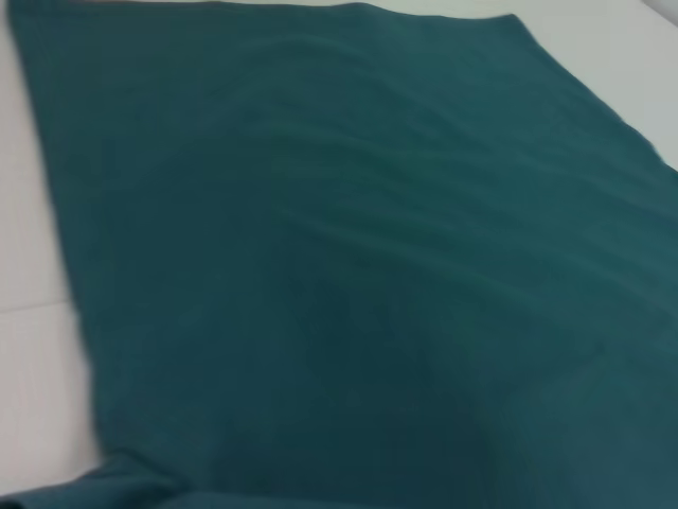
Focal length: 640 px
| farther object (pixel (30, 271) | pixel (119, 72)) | pixel (119, 72) |
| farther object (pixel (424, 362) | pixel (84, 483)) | pixel (424, 362) |
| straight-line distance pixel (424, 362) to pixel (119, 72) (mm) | 316 |
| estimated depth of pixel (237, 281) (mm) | 369 |
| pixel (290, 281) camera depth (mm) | 379 |
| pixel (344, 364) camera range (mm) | 345 |
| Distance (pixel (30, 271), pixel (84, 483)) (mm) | 124 |
